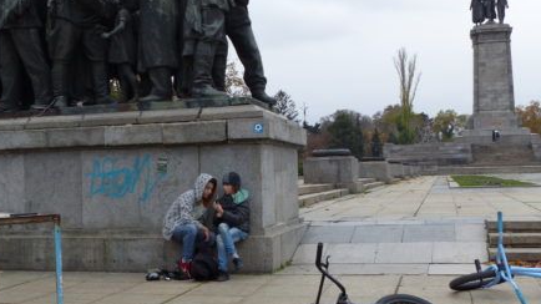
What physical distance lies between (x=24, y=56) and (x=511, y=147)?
4489 centimetres

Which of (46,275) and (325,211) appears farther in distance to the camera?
(325,211)

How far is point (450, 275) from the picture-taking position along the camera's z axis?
22.6 ft

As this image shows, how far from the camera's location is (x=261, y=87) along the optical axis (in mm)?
8912

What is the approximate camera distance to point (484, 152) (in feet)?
155

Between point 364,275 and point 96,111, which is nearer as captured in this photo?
point 364,275

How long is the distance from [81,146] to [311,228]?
3662mm

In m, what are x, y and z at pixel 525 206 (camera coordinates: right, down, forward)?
(5.01, 1.07, 11.67)

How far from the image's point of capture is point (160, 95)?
8.39 meters

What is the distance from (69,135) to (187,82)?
1.75 metres

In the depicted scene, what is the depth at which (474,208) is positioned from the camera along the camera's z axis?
11.8 meters

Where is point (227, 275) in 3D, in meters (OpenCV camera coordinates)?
(-0.51, 1.48, 7.20)

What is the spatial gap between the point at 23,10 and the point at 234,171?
3880 millimetres

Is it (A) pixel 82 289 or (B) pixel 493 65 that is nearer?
(A) pixel 82 289

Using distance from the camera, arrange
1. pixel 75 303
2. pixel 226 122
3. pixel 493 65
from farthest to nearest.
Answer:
pixel 493 65 > pixel 226 122 > pixel 75 303

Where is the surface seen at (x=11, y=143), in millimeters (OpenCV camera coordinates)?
(-3627, -113, 8531)

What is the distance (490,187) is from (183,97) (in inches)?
556

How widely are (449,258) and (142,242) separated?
3954mm

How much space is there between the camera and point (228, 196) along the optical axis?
7.41 metres

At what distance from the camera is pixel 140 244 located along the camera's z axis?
7.87m

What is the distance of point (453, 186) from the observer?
70.9 feet

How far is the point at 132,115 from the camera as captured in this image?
325 inches

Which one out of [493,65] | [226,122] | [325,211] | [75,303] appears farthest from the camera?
[493,65]
